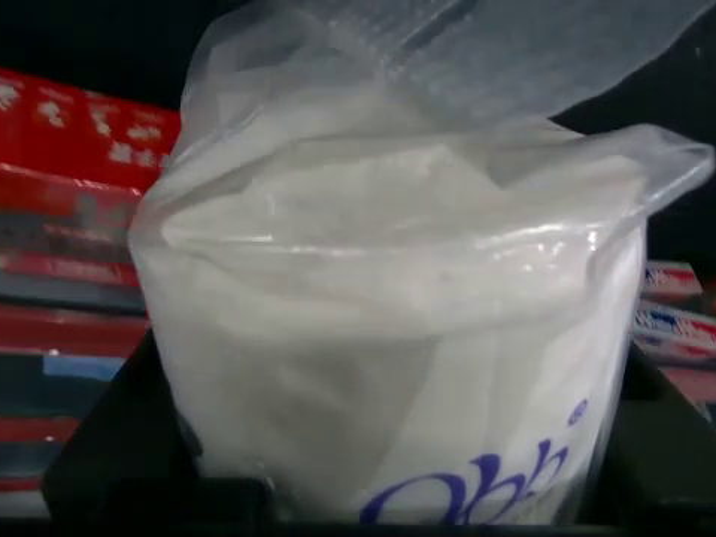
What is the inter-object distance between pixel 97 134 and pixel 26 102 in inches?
1.57

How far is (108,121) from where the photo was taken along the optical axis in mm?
273

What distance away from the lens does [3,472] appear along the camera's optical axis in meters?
0.86

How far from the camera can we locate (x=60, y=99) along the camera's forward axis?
26.6cm

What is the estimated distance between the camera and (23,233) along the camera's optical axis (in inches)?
11.15

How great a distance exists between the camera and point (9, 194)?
0.823 feet

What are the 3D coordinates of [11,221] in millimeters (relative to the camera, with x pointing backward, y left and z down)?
(-272, 201, -27)

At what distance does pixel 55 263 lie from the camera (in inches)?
12.45

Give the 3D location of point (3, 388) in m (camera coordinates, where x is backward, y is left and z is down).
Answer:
(-0.635, 0.480, 0.163)

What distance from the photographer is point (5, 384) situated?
63.8 centimetres

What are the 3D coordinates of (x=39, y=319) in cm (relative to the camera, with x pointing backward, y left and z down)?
(-32.6, 22.0, 3.6)

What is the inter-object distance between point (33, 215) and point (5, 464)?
86.1 centimetres

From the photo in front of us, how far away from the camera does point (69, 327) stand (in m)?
0.34

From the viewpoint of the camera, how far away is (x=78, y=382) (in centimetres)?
67.8
